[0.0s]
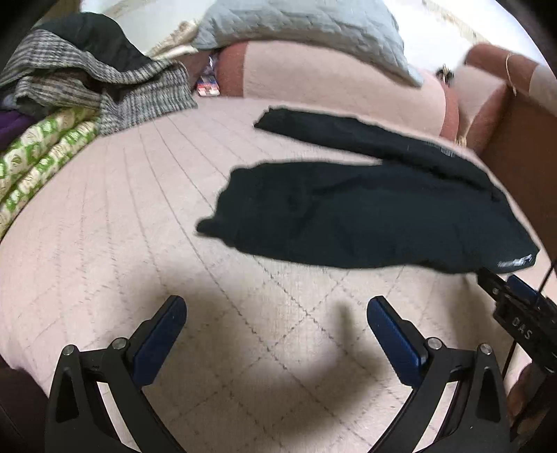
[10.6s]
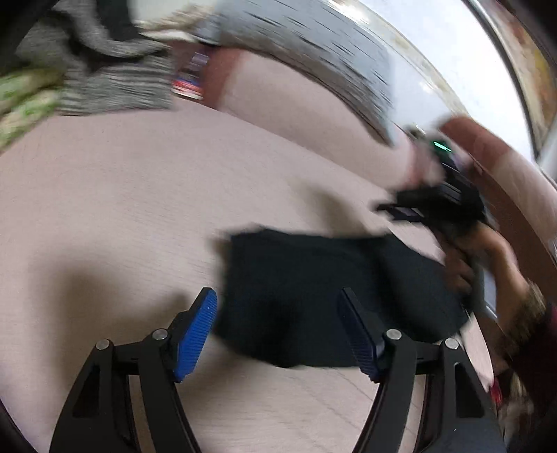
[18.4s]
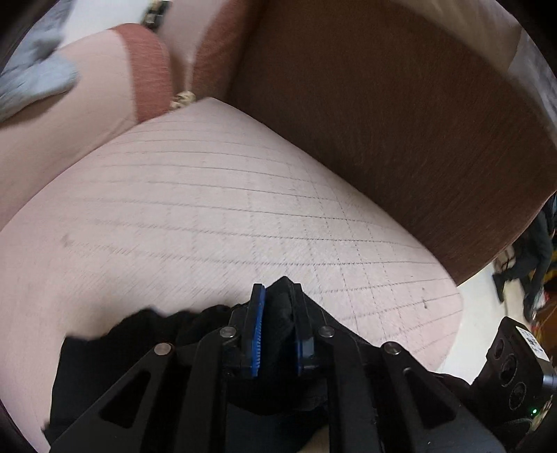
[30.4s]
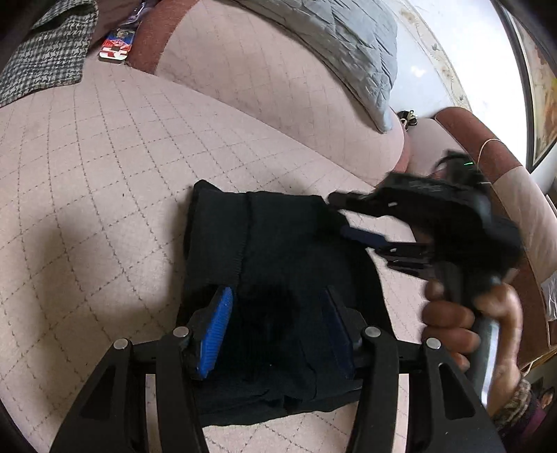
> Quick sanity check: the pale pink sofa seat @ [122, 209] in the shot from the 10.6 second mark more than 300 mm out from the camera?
No.
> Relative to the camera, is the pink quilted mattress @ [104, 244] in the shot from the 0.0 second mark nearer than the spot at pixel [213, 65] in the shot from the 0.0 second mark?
Yes.
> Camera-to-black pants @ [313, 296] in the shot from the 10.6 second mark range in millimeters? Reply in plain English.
Approximately 191 mm.
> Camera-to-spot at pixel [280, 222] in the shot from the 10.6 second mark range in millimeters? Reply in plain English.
Roughly 257 mm.
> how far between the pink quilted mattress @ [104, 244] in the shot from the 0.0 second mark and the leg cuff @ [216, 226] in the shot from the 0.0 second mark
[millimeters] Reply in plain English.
Just about 112 mm.
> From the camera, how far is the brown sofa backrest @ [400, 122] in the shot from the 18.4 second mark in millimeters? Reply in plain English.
About 281 mm from the camera.
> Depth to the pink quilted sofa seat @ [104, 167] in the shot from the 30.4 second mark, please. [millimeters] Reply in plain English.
Approximately 132 mm.
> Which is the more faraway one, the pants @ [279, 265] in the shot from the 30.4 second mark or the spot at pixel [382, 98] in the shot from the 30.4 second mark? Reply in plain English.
Farther: the spot at pixel [382, 98] in the shot from the 30.4 second mark
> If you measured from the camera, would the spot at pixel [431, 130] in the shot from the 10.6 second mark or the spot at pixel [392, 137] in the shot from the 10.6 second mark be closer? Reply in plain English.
That's the spot at pixel [392, 137] in the shot from the 10.6 second mark.
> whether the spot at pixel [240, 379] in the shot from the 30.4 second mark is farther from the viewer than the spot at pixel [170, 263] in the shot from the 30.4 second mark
No.
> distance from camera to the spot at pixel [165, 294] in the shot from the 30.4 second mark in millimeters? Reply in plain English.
Looks like 124 mm.
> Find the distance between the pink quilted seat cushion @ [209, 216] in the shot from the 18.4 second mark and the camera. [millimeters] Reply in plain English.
Approximately 251 mm.
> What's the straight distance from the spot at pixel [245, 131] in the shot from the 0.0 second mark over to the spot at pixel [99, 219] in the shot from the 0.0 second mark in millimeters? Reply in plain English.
Roughly 244 mm.
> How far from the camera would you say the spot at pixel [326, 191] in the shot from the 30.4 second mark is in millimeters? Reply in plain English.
339 mm from the camera.
